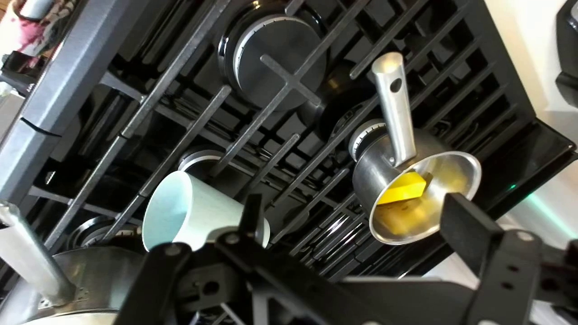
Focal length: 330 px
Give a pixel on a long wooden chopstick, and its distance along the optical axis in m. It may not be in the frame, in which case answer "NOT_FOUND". NOT_FOUND
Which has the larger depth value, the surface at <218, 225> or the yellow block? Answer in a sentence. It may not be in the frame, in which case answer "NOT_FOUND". The farther one is the yellow block.
